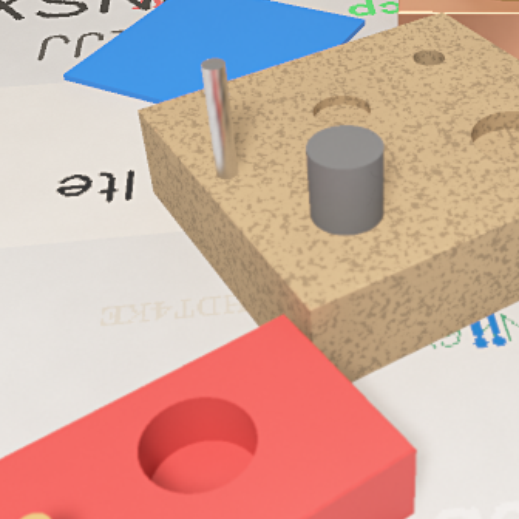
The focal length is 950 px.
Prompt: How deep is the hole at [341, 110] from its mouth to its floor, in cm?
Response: roughly 0.3 cm

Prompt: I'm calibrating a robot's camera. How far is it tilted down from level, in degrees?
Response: roughly 41°

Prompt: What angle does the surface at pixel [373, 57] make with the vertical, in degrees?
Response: roughly 90°

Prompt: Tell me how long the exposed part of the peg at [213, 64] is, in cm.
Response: roughly 3.4 cm

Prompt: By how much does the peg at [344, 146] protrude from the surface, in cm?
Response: roughly 2.1 cm

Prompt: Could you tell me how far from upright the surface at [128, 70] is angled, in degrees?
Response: roughly 90°

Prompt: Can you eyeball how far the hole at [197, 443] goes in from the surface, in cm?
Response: roughly 1.5 cm

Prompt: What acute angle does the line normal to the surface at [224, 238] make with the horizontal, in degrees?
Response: roughly 0°

